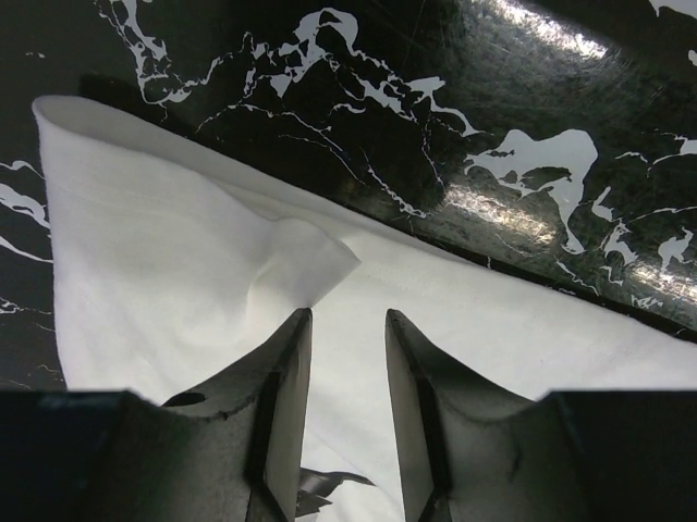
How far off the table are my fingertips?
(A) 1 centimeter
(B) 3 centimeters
B
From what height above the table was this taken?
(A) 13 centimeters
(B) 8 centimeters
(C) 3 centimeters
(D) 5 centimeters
A
